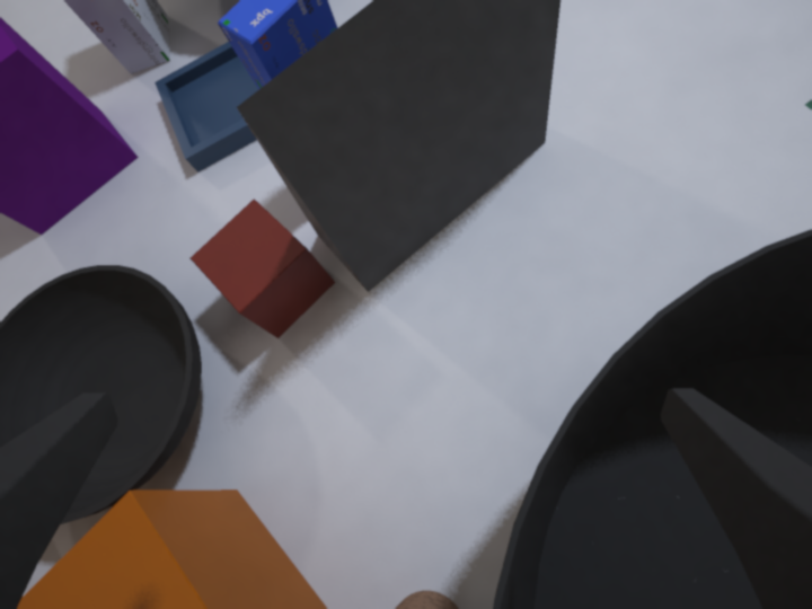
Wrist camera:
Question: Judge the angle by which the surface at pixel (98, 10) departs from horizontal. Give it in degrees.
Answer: 90

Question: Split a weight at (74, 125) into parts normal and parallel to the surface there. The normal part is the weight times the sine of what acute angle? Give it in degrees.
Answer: 0

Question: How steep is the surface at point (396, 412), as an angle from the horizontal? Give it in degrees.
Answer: 0

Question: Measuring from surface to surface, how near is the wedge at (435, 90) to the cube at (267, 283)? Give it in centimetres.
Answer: 1

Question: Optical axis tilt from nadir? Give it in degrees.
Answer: 23

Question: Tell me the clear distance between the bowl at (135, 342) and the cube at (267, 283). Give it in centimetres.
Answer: 2

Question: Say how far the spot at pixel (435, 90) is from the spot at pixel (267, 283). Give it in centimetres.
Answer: 11

